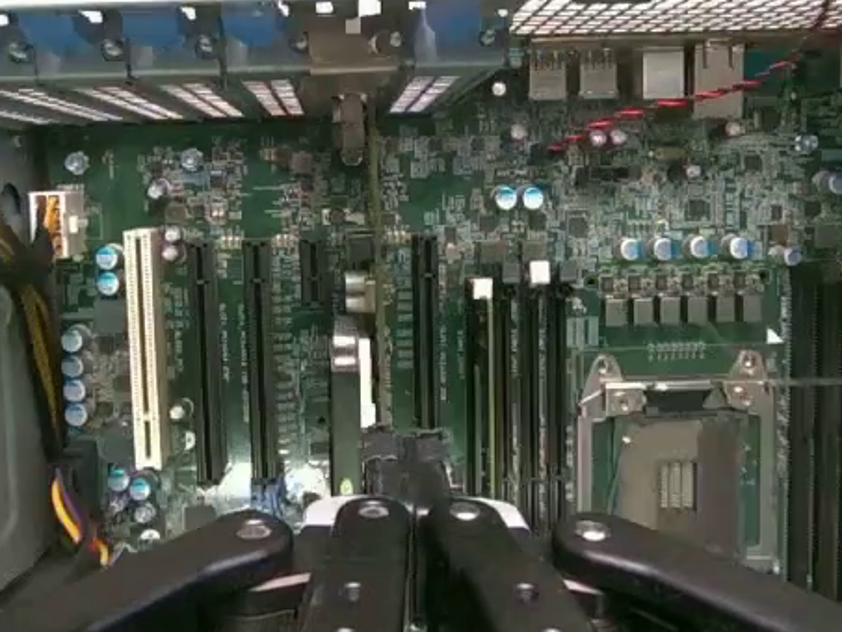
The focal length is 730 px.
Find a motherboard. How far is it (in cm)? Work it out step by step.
Position in the image: (289, 290)
Edges: (60, 301), (788, 311)
Size in the image = sqrt((788 - 60)**2 + (311 - 301)**2) = 728 px
Actual size ~ 27.5 cm
Distance = focal length * actual size / size in the image = 730 * 27.5 / 728 = 27.6 cm
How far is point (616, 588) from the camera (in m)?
0.094
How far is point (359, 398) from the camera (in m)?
0.209
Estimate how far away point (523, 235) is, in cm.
27.3
